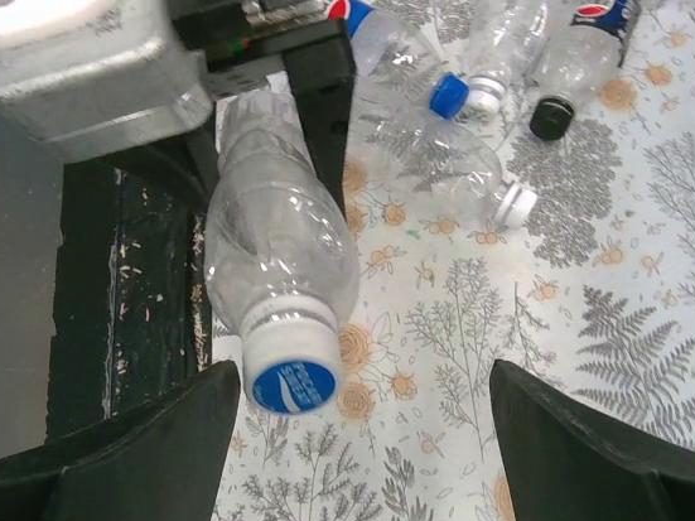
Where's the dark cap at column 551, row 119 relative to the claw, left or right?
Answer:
right
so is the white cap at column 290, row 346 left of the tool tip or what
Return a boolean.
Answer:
true
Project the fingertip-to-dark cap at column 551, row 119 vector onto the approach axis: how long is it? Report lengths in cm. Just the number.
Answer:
27.0
